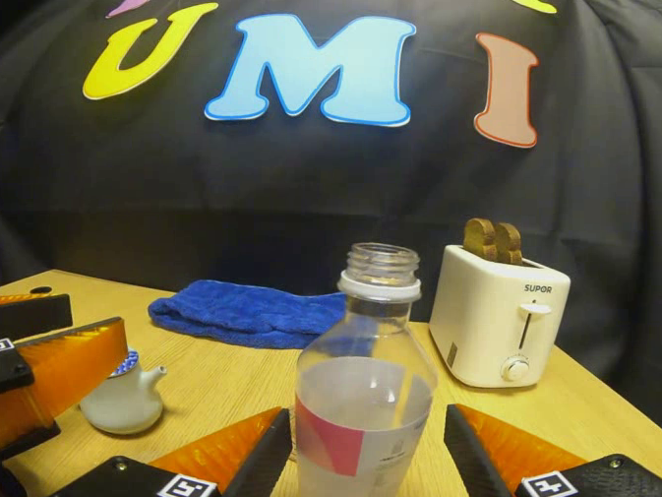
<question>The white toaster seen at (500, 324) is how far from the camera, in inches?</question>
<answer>around 10.8 inches</answer>
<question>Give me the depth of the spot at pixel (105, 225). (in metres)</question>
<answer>around 0.518 metres</answer>
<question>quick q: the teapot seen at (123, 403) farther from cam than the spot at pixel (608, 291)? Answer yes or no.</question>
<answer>no</answer>
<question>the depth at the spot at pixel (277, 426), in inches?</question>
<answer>around 4.5 inches</answer>
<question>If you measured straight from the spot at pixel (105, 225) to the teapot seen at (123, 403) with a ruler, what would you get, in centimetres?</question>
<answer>around 50.2 centimetres</answer>
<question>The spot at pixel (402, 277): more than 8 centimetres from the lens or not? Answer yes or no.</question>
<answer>yes</answer>
